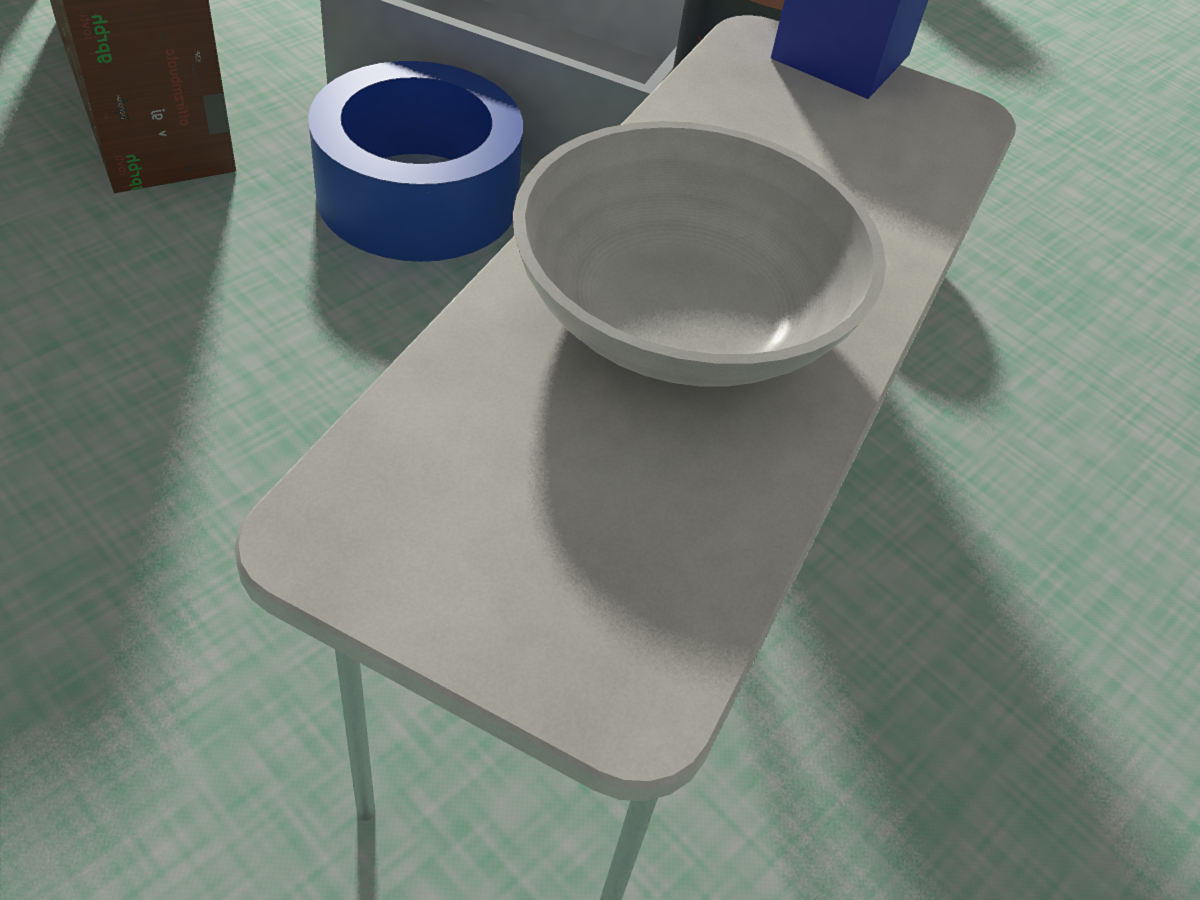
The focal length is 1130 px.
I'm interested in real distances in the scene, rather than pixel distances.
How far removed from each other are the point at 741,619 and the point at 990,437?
335 millimetres

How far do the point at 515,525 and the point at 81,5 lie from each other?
15.63 inches

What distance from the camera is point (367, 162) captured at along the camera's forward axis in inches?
21.47

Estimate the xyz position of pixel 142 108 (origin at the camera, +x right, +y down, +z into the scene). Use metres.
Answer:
(-0.225, -0.168, 0.556)

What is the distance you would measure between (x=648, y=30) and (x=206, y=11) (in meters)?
0.282

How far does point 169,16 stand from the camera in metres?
0.529

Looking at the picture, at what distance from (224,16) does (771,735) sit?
0.554 m

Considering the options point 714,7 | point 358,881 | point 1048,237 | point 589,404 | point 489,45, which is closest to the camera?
point 589,404

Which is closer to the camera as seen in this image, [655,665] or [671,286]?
[655,665]

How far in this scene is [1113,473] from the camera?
0.532m

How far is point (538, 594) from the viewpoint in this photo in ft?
0.795

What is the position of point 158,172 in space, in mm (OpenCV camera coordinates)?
(-228, -143, 585)

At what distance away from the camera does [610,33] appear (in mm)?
721

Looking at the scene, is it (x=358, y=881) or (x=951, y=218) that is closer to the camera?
(x=951, y=218)

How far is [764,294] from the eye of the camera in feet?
1.009

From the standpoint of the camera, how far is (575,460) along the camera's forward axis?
0.878 feet

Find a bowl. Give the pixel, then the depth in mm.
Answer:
(697, 251), 316 mm

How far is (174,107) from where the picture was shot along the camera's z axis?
56.3cm
